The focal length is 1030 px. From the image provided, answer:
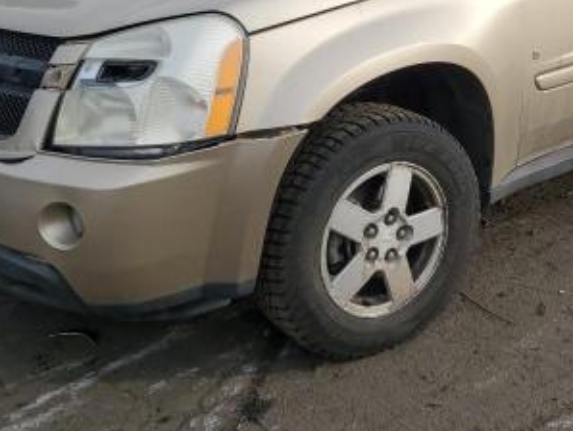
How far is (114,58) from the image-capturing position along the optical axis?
274 cm

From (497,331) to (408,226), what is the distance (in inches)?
20.4

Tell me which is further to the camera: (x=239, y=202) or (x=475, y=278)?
(x=475, y=278)

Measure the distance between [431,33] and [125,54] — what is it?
92cm

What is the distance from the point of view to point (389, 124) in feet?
9.88

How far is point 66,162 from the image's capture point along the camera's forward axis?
9.02 ft

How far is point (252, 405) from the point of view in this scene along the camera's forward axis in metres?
3.04

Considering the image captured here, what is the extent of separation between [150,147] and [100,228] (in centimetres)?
24

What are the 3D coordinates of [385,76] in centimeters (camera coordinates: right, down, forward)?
(30, -42, 309)

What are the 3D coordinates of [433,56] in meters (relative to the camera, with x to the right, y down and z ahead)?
(0.45, -0.48, 3.08)

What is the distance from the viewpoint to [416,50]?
119 inches

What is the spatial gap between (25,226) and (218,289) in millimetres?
535

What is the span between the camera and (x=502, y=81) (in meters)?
3.30

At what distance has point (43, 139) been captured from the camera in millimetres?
2800

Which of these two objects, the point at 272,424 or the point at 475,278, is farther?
the point at 475,278

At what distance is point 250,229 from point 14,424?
2.82 feet

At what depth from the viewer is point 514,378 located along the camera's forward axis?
10.2 feet

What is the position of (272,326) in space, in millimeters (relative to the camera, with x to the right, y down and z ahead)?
(-44, 360, 3454)

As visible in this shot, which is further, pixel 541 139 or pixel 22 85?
pixel 541 139

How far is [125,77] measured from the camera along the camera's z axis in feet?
8.99

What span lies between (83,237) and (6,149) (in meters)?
0.37
